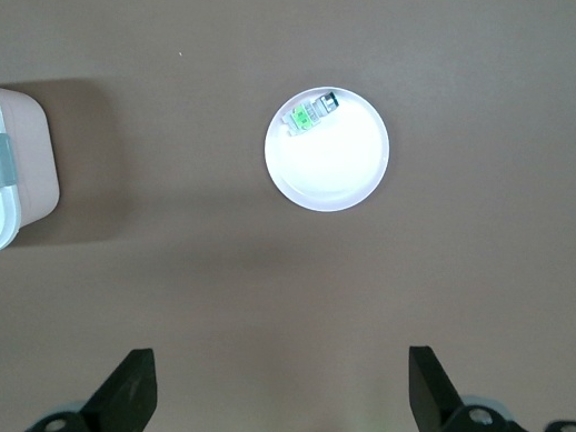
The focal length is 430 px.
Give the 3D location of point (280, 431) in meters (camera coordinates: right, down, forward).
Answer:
(-0.012, 0.377, 0.764)

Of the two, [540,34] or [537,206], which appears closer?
[540,34]

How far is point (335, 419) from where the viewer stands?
29.50 inches

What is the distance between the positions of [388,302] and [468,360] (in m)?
0.169

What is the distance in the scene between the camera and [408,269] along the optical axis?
680 millimetres

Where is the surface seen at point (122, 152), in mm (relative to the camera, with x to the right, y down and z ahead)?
(-258, -100, 683)

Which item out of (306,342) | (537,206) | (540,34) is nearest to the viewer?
(540,34)

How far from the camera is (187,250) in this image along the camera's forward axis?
0.708 meters

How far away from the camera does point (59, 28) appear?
0.650 metres

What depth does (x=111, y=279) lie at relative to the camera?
2.397 ft

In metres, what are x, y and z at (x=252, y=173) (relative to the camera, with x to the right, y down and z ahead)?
(-0.054, -0.066, 0.671)

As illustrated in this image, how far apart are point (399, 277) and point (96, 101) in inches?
21.58

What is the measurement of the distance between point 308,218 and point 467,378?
0.380 m

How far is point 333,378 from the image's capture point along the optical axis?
73.3cm

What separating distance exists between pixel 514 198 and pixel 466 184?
7.7cm

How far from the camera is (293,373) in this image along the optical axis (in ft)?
2.420

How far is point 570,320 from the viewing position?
0.673 meters

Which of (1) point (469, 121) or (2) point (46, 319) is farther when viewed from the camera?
(2) point (46, 319)

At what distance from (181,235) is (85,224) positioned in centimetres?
16.0

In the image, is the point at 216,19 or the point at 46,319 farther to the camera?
the point at 46,319

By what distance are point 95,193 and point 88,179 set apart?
0.025 m

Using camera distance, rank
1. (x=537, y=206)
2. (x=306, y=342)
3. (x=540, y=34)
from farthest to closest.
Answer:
(x=306, y=342) > (x=537, y=206) > (x=540, y=34)

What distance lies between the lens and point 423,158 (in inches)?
25.25
